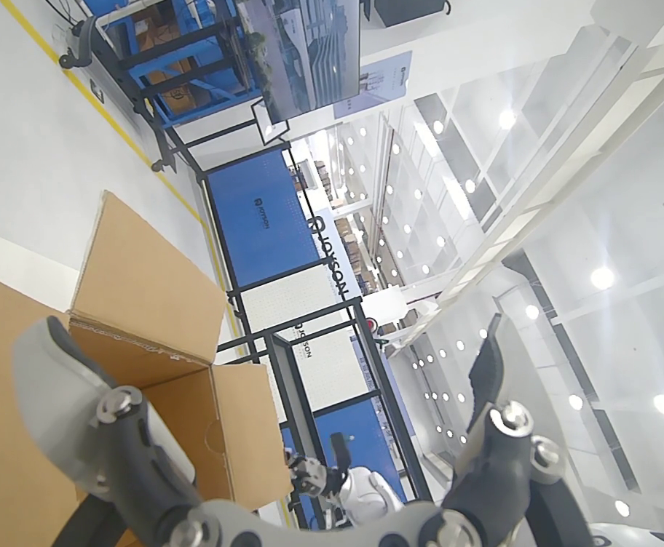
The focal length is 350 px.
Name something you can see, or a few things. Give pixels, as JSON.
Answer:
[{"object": "box", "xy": [7, 381]}]

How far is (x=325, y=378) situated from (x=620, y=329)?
12.621ft

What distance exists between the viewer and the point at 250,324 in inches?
130.98

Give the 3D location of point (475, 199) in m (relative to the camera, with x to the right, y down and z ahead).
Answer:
(2.230, -1.142, 5.540)

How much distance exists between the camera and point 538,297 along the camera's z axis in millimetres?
5495

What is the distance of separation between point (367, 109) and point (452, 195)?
231.8cm

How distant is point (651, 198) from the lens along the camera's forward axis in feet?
13.111

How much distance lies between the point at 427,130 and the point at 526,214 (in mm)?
1944

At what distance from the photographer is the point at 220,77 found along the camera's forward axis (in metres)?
2.837

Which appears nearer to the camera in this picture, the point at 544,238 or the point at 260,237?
the point at 260,237

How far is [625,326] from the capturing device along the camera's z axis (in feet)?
13.823

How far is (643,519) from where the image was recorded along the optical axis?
3.908 meters

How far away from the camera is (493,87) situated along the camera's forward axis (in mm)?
4615

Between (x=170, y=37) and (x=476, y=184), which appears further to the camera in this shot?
(x=476, y=184)

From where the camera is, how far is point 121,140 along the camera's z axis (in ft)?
7.461

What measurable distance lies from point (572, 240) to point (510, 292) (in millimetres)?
1330

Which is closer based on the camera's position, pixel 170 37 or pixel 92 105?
pixel 92 105

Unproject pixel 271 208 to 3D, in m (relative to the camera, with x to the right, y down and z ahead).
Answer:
(-0.623, -0.671, 3.662)
